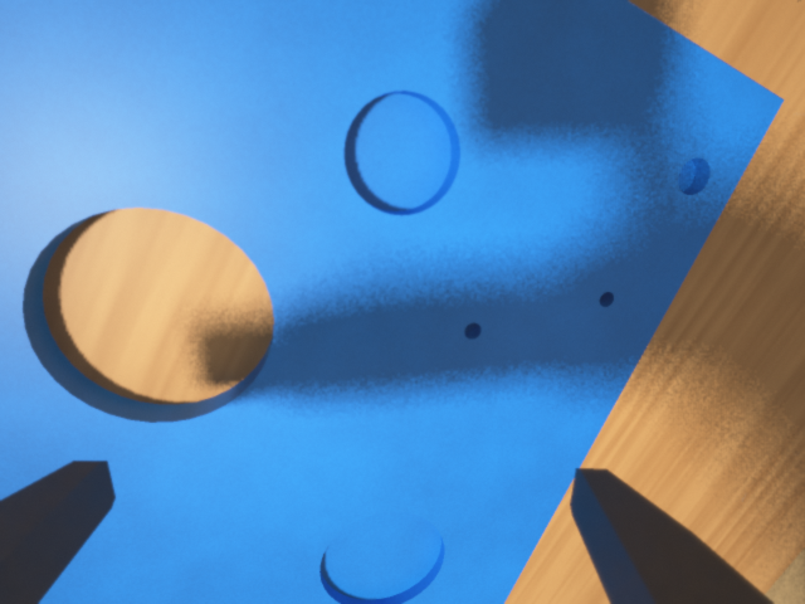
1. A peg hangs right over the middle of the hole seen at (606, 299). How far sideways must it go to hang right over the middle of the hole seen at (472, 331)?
Around 3.9 cm.
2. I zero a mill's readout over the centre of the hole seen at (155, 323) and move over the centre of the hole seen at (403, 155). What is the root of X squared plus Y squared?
Around 6.7 cm.
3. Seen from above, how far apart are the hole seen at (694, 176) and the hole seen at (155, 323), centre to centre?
Around 13.7 cm.
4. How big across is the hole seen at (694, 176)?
Around 0.9 cm.
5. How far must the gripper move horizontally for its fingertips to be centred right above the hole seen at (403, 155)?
Around 5.8 cm.
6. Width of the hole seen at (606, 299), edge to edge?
Around 0.4 cm.
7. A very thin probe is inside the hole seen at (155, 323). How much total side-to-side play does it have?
Around 5.2 cm.
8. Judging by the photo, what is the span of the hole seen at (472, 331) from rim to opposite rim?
Around 0.5 cm.
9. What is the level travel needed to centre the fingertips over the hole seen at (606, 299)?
Around 7.7 cm.
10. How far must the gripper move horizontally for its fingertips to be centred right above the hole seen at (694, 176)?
Around 10.7 cm.
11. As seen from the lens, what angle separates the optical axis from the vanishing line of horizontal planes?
Around 68 degrees.
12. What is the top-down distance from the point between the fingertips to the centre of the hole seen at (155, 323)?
Around 4.3 cm.
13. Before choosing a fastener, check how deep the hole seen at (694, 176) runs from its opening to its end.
Around 0.5 cm.
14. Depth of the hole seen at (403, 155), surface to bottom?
Around 0.7 cm.
